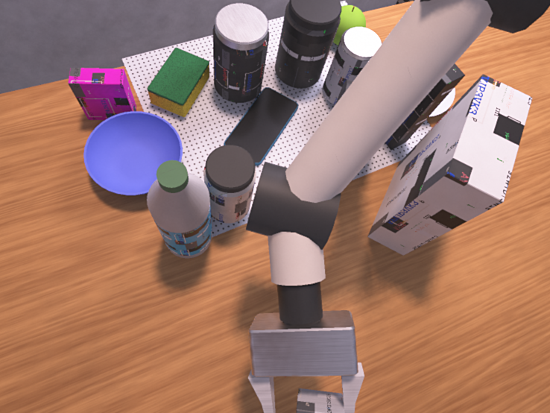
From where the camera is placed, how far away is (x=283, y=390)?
495mm

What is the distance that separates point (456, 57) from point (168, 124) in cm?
42.1

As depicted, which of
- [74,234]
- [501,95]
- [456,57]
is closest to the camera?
[456,57]

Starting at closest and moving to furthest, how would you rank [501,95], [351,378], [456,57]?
[456,57] < [351,378] < [501,95]

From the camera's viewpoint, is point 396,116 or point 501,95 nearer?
point 396,116

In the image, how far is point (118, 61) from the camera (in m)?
1.07

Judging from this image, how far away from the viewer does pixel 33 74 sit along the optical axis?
3.273 feet

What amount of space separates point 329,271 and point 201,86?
0.38 meters

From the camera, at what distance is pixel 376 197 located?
24.42 inches

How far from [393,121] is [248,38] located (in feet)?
1.05

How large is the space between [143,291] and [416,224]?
1.249 feet

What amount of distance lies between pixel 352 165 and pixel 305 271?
0.10 m

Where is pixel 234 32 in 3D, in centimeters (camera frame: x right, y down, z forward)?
(-5.8, -24.6, 53.0)

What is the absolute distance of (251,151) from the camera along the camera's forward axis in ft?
2.00

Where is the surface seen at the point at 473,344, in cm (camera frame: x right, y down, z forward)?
(29.1, 20.2, 55.3)

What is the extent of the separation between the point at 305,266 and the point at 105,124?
40.4cm

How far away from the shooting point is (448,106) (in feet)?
2.24

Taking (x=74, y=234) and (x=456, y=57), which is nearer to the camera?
(x=456, y=57)

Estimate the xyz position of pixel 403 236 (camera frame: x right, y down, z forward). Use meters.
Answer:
(0.184, 0.043, 0.538)

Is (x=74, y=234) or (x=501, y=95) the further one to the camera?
(x=74, y=234)

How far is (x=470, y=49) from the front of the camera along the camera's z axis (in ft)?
2.54

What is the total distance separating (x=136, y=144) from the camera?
0.59m

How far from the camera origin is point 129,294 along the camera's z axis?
51.2 centimetres
